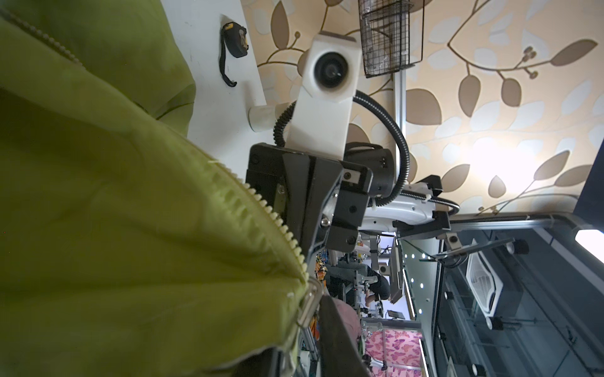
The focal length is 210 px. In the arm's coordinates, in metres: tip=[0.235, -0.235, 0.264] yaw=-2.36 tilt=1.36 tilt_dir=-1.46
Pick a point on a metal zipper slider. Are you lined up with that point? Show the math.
Metal zipper slider: pixel (308, 303)
Spot straight below the gripper: left of the picture
Gap right in the picture ≈ -0.010 m (measured parallel to the ground, though from here the point appears right of the landing spot)
Gap up in the picture ≈ 0.003 m
Picture right, in the arm's axes = (cos(yaw), sin(yaw)) = (cos(-2.36), sin(-2.36)) = (-0.710, -0.704)
Picture up, in the arm's axes = (-sin(yaw), cos(yaw)) = (0.704, -0.710)
Move = gap right × picture right + gap up × picture up = -0.010 × (-0.710, -0.704) + 0.003 × (0.704, -0.710) = (0.009, 0.005) m
Goal = tip + move = (0.235, -0.235) + (0.009, 0.005) = (0.244, -0.230) m
Distance to move = √(0.009² + 0.005²) = 0.010 m
Lined up (within 0.02 m)? 0.010 < 0.02, so yes
